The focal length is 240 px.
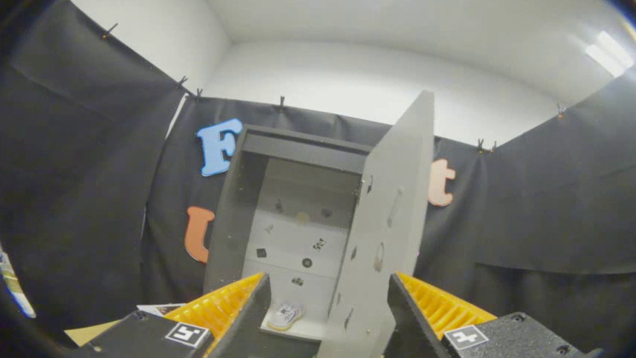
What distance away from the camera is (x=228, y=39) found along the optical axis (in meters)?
1.89

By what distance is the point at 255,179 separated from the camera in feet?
2.64

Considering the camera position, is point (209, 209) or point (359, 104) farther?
point (359, 104)

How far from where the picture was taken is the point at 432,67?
5.270 feet

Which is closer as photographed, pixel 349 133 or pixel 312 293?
pixel 312 293

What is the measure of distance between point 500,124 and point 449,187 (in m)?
0.91

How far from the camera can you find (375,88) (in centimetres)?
157.8

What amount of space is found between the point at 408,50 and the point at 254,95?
1375mm

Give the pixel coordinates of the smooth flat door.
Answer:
[380,247]

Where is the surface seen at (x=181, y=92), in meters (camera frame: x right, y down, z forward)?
(-0.811, -0.595, 1.193)

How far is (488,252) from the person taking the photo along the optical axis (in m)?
0.89

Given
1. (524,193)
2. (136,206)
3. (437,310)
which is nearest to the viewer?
(437,310)

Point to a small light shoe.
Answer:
(285, 316)

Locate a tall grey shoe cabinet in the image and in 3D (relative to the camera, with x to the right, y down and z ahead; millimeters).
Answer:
(292,224), at (-95, 188, 866)

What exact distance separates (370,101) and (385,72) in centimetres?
36.7

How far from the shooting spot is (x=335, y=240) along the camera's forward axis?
2.773ft

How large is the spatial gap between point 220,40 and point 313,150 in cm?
209.4

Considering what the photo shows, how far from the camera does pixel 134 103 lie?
911 millimetres

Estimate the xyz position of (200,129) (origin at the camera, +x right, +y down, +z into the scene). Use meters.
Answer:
(-0.660, -0.323, 1.225)

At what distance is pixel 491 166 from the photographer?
1.08 meters
